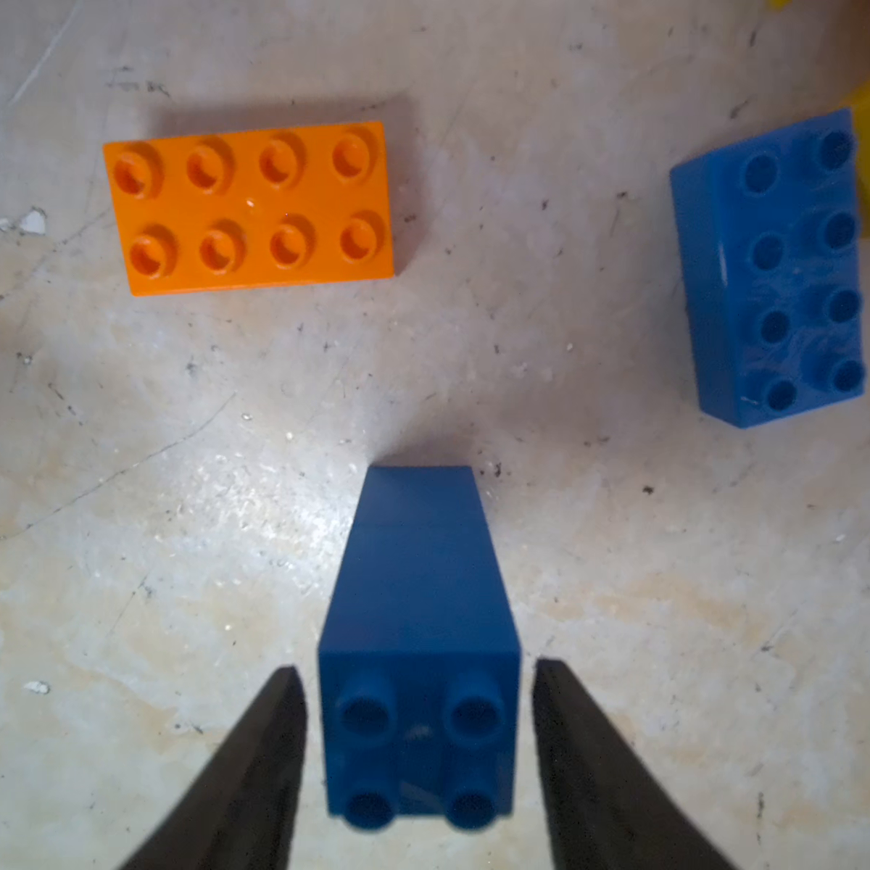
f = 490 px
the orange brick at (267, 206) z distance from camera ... 11.5cm
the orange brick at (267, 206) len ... 6.4cm
